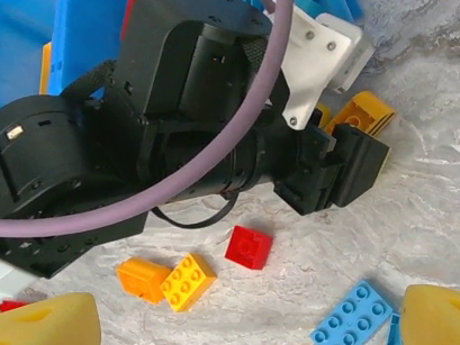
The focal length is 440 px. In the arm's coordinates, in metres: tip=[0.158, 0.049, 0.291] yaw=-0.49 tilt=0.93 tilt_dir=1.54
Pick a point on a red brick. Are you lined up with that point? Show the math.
Red brick: at (249, 245)
Going straight down, the gripper lands at: (446, 305)
Gap right in the picture ≈ -0.154 m
Gap up in the picture ≈ 0.054 m
Picture right, in the arm's axes = (cos(yaw), sin(yaw)) = (cos(-0.49), sin(-0.49)) = (0.882, -0.471)
Picture up, in the arm's axes = (-sin(yaw), cos(yaw)) = (0.471, 0.882)
Move = gap right × picture right + gap up × picture up = -0.154 × (0.882, -0.471) + 0.054 × (0.471, 0.882) = (-0.110, 0.120) m
New position = tip + move = (0.158, 0.049) + (-0.110, 0.120) = (0.048, 0.169) m
Distance to move = √((-0.110)² + 0.120²) = 0.163 m
Lined up (within 0.02 m)? 0.163 ≥ 0.02, so no
